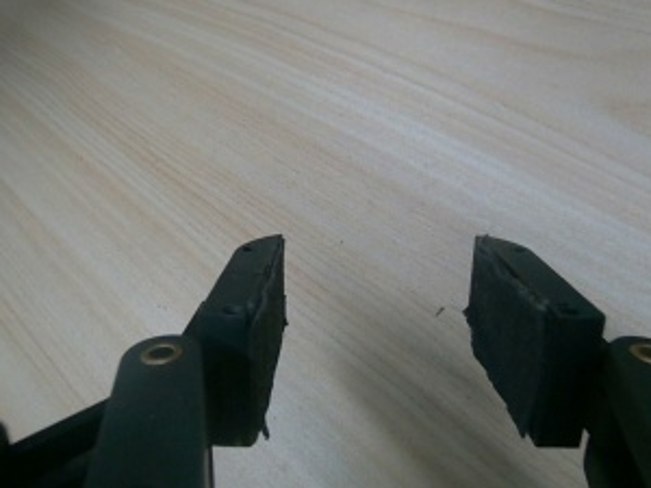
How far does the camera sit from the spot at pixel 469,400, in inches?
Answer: 4.5 in
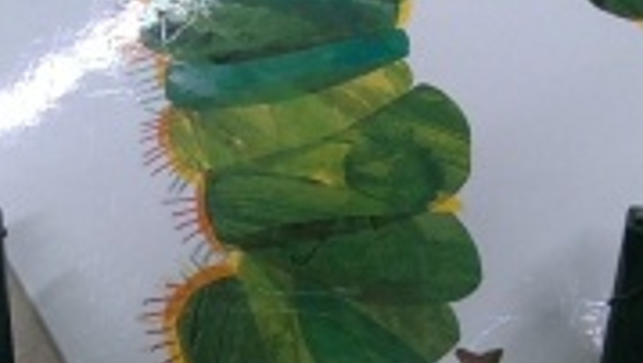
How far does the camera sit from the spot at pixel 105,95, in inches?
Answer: 4.1 in
